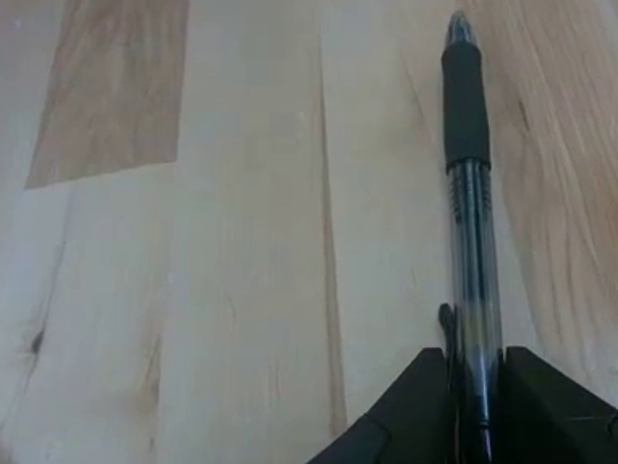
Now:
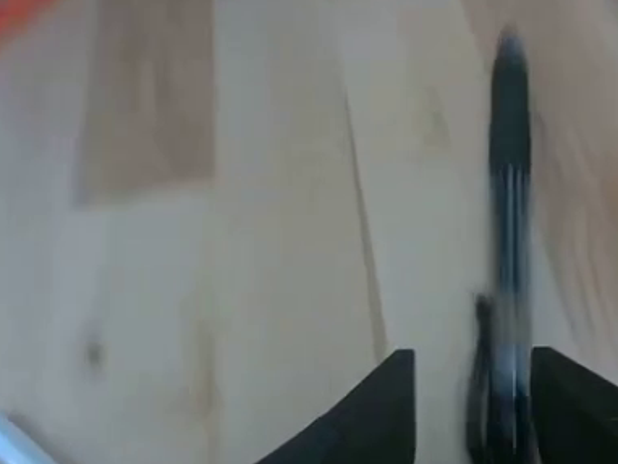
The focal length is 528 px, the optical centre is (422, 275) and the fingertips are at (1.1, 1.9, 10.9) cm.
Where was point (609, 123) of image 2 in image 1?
[597, 120]
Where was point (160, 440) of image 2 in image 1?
[97, 440]
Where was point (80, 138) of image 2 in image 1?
[41, 116]
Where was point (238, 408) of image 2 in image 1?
[180, 409]
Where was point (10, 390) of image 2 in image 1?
out of view
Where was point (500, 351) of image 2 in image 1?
[467, 355]
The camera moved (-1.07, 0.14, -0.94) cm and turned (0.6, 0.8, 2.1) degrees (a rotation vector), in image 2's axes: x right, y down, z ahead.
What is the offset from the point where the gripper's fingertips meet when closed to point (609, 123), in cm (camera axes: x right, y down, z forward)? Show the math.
Match in image 1: (597, 120)
Lens distortion: small
With the camera's turn undone = (597, 120) rotated by (-0.6, -0.8, -2.1) degrees = (583, 121)
Disparity in x = 583 - 609 = -26 px
Pixels from centre = 583 - 422 = 161 px
Depth = (focal length × move right - pixels from centre × move ahead) / disparity = (528 × (-1.07) - 161 × (-0.94)) / (-26) = (-564.96 - (-151.34)) / (-26) = -413.62 / (-26) = 15.9 cm
Right of the camera = (x - centre x) × depth / focal length = (609 - 422) × 15.9 / 528 = 5.6 cm
Down from the camera = (y - centre y) × depth / focal length = (123 - 275) × 15.9 / 528 = -4.6 cm
From the fingertips = (right, down, depth) - fingertips = (5.6, -4.6, 15.9) - (1.1, 1.9, 10.9) = (4.5, -6.5, 5.0) cm
Between the fingers? no
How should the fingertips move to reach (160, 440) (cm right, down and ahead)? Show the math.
Match in image 1: (97, 440)
Lens distortion: small
With the camera's turn undone = (97, 440) rotated by (-0.6, -0.8, -2.1) degrees = (92, 460)
Disparity in x = 92 - 160 = -68 px
Pixels from centre = 92 - 422 = -330 px
Depth = (focal length × move right - pixels from centre × move ahead) / disparity = (528 × (-1.07) - (-330) × (-0.94)) / (-68) = (-564.96 - 310.2) / (-68) = -875.16 / (-68) = 12.9 cm
Right of the camera = (x - centre x) × depth / focal length = (160 - 422) × 12.9 / 528 = -6.4 cm
Down from the camera = (y - centre y) × depth / focal length = (440 - 275) × 12.9 / 528 = 4.0 cm
From the fingertips = (right, down, depth) - fingertips = (-6.4, 4.0, 12.9) - (1.1, 1.9, 10.9) = (-7.5, 2.1, 2.0) cm
Between the fingers? no
